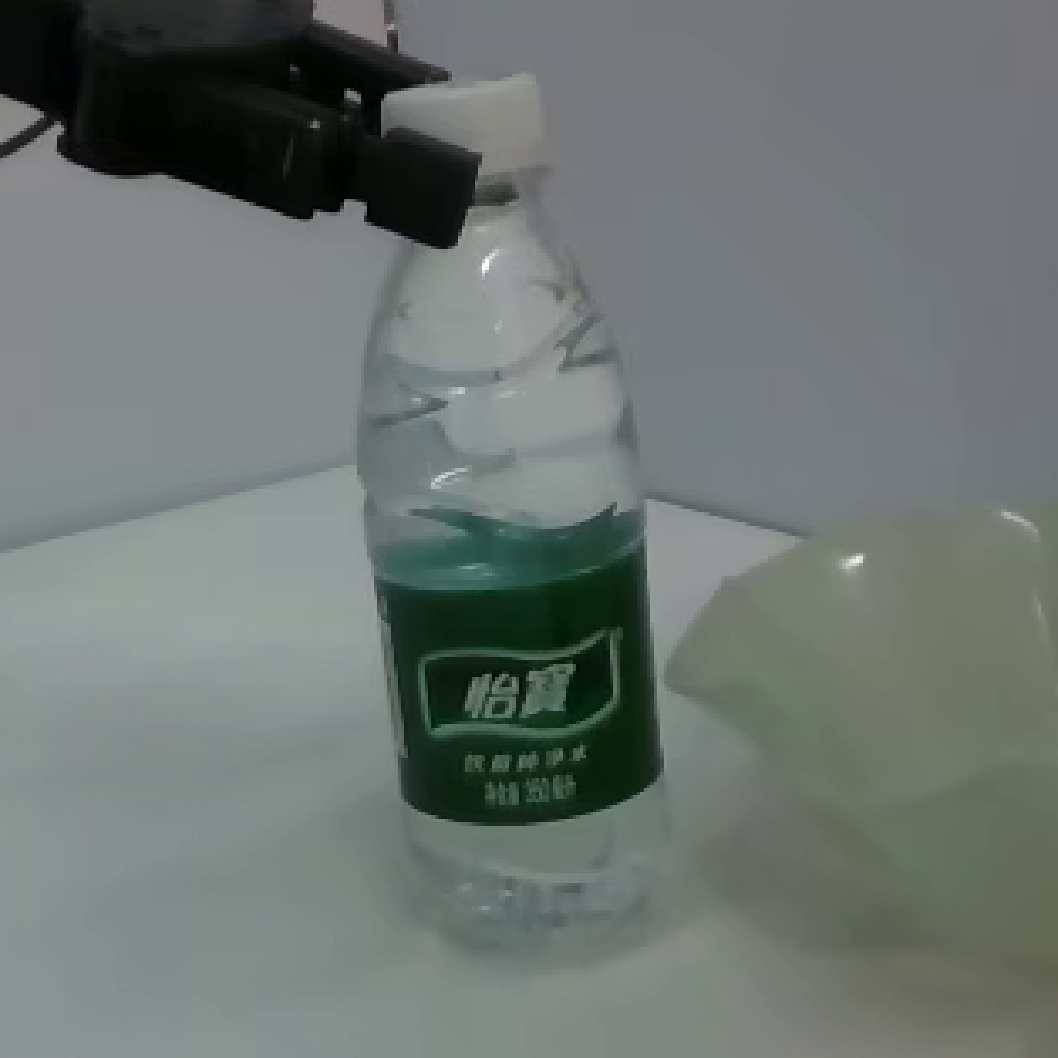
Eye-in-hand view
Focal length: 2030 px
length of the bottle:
7 inches
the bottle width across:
2 inches
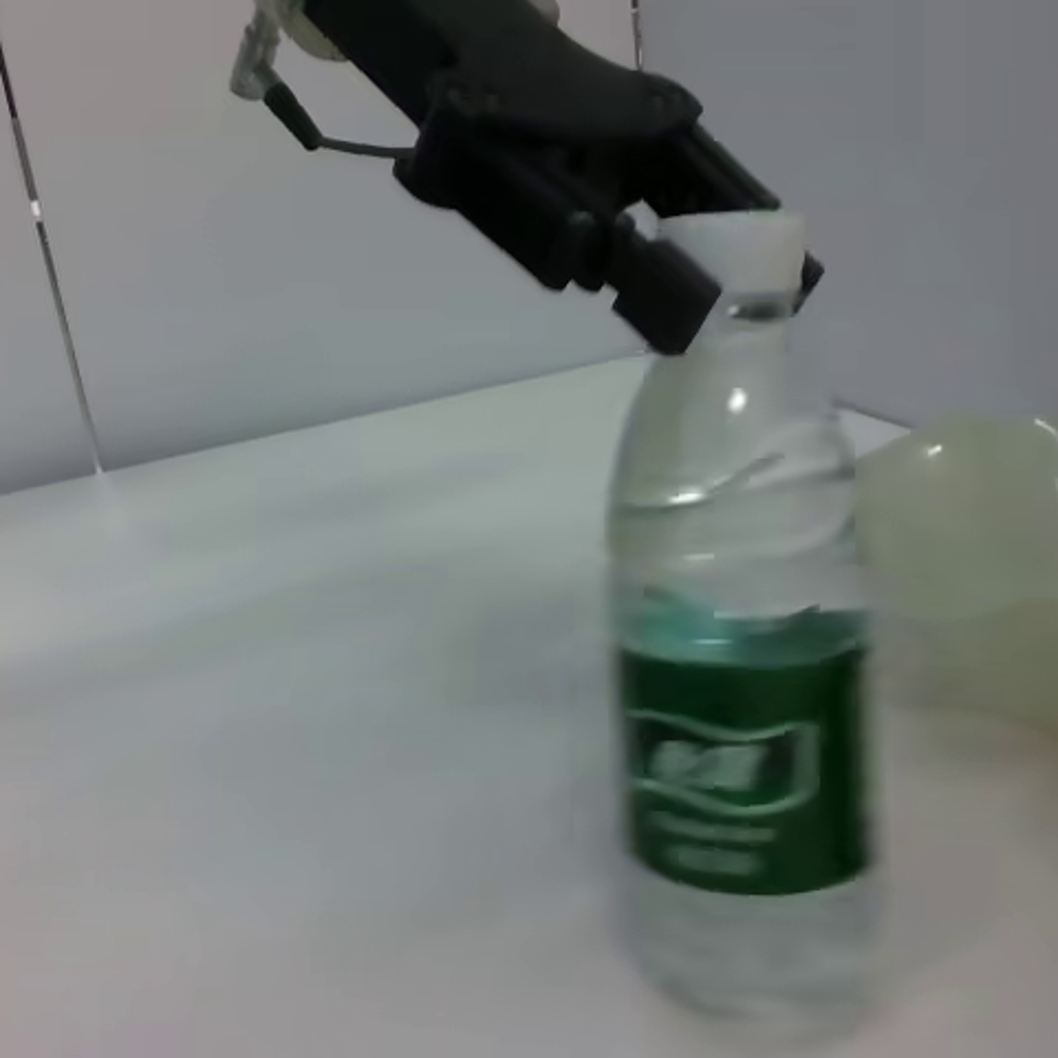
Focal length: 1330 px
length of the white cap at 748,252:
1 inch
